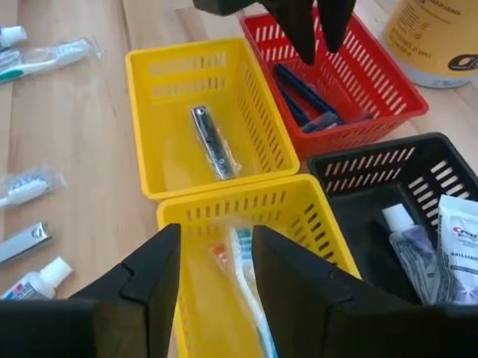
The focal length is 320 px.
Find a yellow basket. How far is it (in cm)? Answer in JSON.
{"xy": [185, 76], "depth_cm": 32.0}
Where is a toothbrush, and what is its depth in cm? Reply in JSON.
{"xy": [30, 185], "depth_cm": 27.7}
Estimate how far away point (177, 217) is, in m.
0.225
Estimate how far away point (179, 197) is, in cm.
22.0
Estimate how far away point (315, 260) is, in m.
0.079
